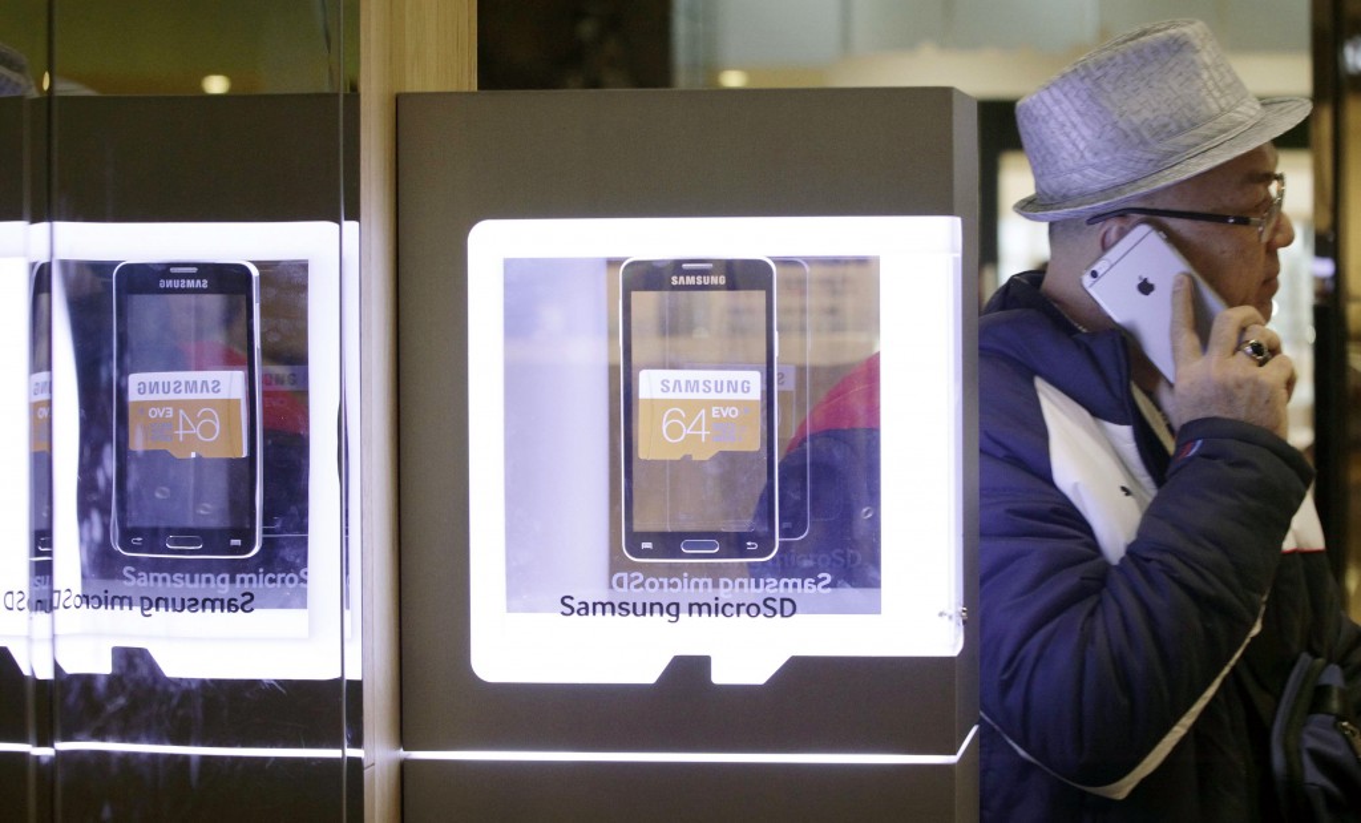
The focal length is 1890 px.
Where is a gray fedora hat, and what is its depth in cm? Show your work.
Position in the image: (1141, 121)
Opposite edges: (1029, 157), (1301, 97)
Size in the image = sqrt((1301 - 1029)**2 + (157 - 97)**2) = 279 px
Actual size ~ 25.0 cm
Distance from the camera = focal length * actual size / size in the image = 1890 * 25.0 / 279 = 169.4 cm
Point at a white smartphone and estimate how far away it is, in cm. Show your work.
Position in the image: (1149, 291)
Opposite edges: (1115, 243), (1176, 374)
Size in the image = sqrt((1176 - 1115)**2 + (374 - 243)**2) = 145 px
Actual size ~ 12.8 cm
Distance from the camera = focal length * actual size / size in the image = 1890 * 12.8 / 145 = 166.8 cm
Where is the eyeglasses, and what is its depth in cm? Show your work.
Position in the image: (1212, 218)
Opposite edges: (1087, 218), (1280, 212)
Size in the image = sqrt((1280 - 1087)**2 + (218 - 212)**2) = 193 px
Actual size ~ 17.5 cm
Distance from the camera = focal length * actual size / size in the image = 1890 * 17.5 / 193 = 171.4 cm
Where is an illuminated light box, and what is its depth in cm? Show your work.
Position in the image: (707, 450)
Opposite edges: (471, 499), (961, 388)
Size in the image = sqrt((961 - 471)**2 + (499 - 388)**2) = 502 px
Actual size ~ 38.7 cm
Distance from the camera = focal length * actual size / size in the image = 1890 * 38.7 / 502 = 145.7 cm
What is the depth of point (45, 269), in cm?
140.4
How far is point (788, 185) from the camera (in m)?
1.454
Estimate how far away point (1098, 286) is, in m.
1.700
